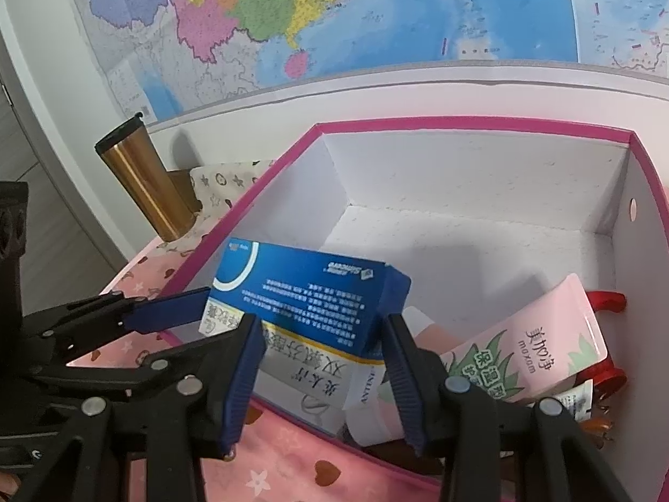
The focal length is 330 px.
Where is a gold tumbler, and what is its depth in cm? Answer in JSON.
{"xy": [128, 153], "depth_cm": 39.3}
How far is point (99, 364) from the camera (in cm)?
31.4
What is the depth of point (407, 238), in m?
0.306
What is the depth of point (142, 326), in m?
0.165
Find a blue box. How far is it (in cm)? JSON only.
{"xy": [322, 306], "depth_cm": 12.9}
